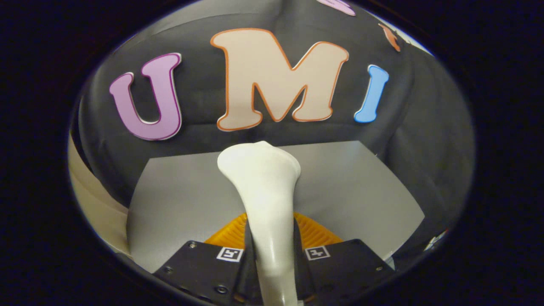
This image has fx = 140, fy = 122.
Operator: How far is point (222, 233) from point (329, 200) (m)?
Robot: Roughly 0.150 meters.
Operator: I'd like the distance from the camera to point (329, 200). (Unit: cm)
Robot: 18.1 centimeters, roughly.
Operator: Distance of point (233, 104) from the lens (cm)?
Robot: It's roughly 32.4 centimeters from the lens.
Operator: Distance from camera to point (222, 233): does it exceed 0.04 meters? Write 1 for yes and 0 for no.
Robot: 1
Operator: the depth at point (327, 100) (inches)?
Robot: It's roughly 15.3 inches from the lens.
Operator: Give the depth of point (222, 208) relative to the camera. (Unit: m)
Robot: The depth is 0.161 meters.
